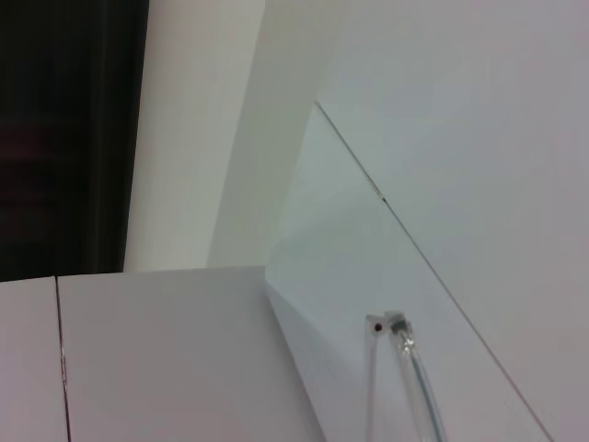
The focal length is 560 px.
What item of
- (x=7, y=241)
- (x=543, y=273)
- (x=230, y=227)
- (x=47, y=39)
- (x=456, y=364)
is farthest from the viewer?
(x=7, y=241)

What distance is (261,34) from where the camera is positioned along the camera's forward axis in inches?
44.39

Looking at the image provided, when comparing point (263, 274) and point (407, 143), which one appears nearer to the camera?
point (407, 143)

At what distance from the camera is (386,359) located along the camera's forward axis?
67.0 cm

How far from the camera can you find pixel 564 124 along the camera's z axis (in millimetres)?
426

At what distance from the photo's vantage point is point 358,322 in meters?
0.73

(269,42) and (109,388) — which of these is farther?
(269,42)

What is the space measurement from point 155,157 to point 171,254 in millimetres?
391

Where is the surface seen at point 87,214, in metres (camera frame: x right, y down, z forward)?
(-1.101, -0.044, 2.902)

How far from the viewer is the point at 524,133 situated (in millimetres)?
460

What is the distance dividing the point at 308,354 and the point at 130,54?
1.71m

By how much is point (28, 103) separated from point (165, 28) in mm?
905

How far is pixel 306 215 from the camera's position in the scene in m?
0.85

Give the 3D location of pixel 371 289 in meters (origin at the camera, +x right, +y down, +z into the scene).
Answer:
(0.088, 0.083, 0.691)

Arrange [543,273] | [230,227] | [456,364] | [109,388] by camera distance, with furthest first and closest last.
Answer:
[230,227] > [109,388] > [456,364] > [543,273]

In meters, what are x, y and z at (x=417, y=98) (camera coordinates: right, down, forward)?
(0.122, -0.130, 0.585)

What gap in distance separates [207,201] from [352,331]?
0.85 metres

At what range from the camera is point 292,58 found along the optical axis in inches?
40.10

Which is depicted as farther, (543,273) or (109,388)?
(109,388)

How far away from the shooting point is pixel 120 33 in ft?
6.96

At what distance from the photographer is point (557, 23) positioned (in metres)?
0.43

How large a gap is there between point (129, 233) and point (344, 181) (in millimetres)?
2110

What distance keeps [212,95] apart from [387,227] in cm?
91.7
